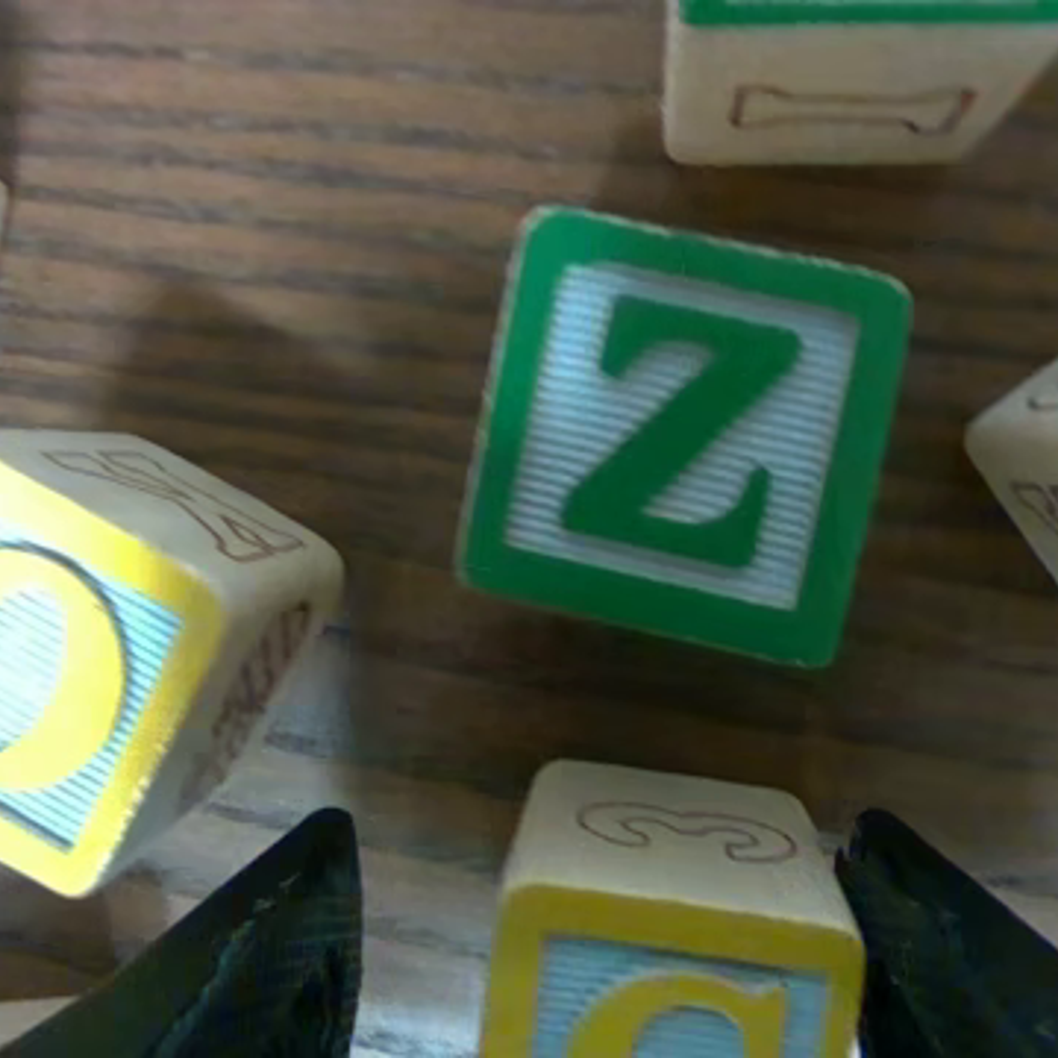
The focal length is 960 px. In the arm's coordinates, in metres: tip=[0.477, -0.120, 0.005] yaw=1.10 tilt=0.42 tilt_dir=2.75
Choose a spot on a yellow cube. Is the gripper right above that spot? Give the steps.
Yellow cube: pixel (680, 950)
Spot straight below the gripper: (582, 867)
Gap right in the picture ≈ 0.008 m
Gap up in the picture ≈ 0.002 m
Picture right, in the arm's axes = (cos(yaw), sin(yaw)) = (cos(1.10), sin(1.10)) = (0.454, 0.891)
Picture up, in the arm's axes = (-sin(yaw), cos(yaw)) = (-0.891, 0.454)
Move = gap right × picture right + gap up × picture up = 0.008 × (0.454, 0.891) + 0.002 × (-0.891, 0.454) = (0.002, 0.008) m
New position = tip + move = (0.477, -0.120) + (0.002, 0.008) = (0.479, -0.112) m
Length of the move = √(0.002² + 0.008²) = 0.008 m
Lined up (within 0.02 m)? 0.008 < 0.02, so yes
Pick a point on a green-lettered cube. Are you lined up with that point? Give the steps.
Green-lettered cube: pixel (697, 354)
Spot straight below the gripper: (582, 867)
Gap right in the picture ≈ 0.009 m
Gap up in the picture ≈ 0.047 m
Picture right, in the arm's axes = (cos(yaw), sin(yaw)) = (cos(1.10), sin(1.10)) = (0.454, 0.891)
Picture up, in the arm's axes = (-sin(yaw), cos(yaw)) = (-0.891, 0.454)
Move = gap right × picture right + gap up × picture up = 0.009 × (0.454, 0.891) + 0.047 × (-0.891, 0.454) = (-0.038, 0.029) m
New position = tip + move = (0.477, -0.120) + (-0.038, 0.029) = (0.439, -0.091) m
Length of the move = √((-0.038)² + 0.029²) = 0.048 m
Lined up (within 0.02 m)? 0.048 ≥ 0.02, so no
